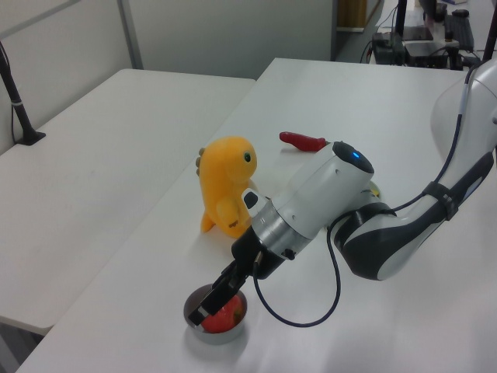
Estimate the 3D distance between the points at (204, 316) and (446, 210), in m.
0.385
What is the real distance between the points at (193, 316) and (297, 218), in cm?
22.1
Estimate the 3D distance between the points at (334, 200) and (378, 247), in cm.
9.0
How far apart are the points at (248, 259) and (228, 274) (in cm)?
4.0
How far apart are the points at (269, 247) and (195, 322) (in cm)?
16.2
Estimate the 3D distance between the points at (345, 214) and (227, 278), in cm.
19.7
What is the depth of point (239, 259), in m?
0.693
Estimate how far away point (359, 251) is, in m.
0.665
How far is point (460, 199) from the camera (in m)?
0.677
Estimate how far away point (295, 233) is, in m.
0.658
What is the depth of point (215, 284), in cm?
71.1
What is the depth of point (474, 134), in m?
0.672
